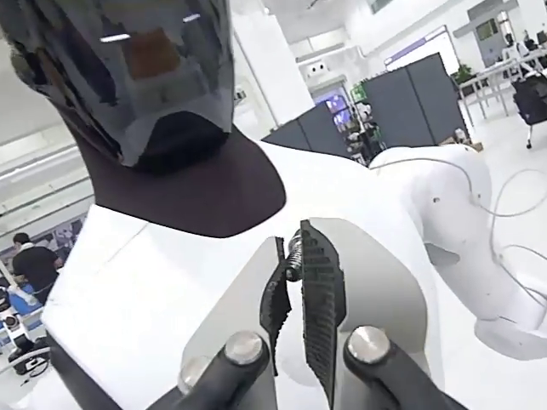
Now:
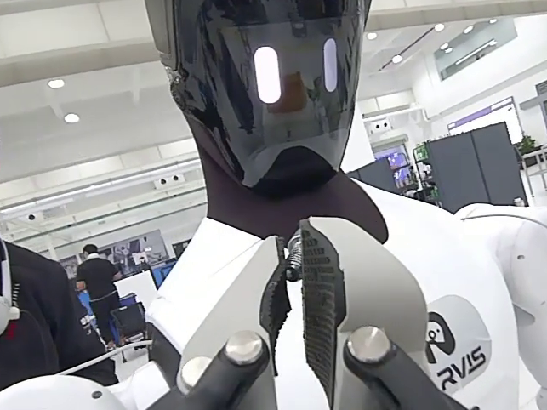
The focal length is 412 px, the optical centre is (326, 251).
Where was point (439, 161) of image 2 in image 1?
[378, 100]
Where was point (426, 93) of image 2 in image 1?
[359, 29]
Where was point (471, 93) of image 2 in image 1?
[404, 24]
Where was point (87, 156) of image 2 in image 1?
[1, 137]
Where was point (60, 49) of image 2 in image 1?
out of view
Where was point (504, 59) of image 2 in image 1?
out of view
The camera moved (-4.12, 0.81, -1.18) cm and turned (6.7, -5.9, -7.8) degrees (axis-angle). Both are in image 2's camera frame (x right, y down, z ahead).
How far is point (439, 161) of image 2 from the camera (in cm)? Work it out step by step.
Match in image 1: (378, 100)
Lens distortion: small
With the camera's turn undone = (378, 100) rotated by (-6.7, 5.9, 7.8) degrees = (436, 161)
Disparity in x = 436 − 439 = -3 px, too small to triangulate
Depth by eye ≈ 413.9 cm
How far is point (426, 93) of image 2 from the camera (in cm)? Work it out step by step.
Match in image 1: (359, 29)
Lens distortion: too large to triangulate
Depth by eye ≈ 656.8 cm
